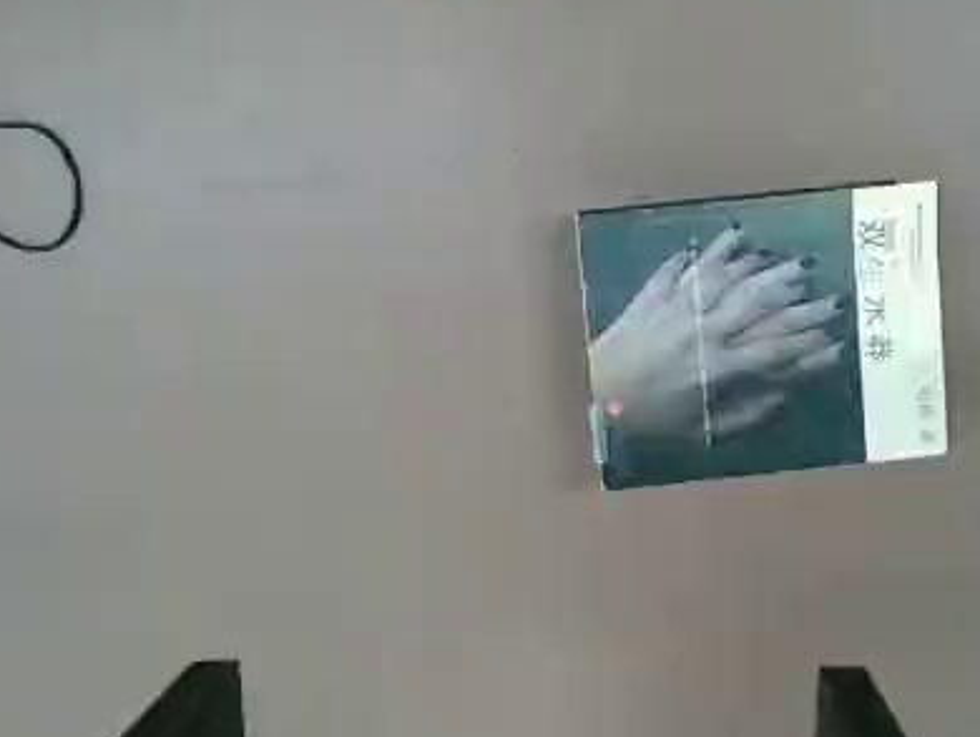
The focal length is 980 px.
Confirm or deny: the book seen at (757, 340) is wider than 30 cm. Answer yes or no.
no
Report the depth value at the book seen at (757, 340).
I'd say 57.5 cm.
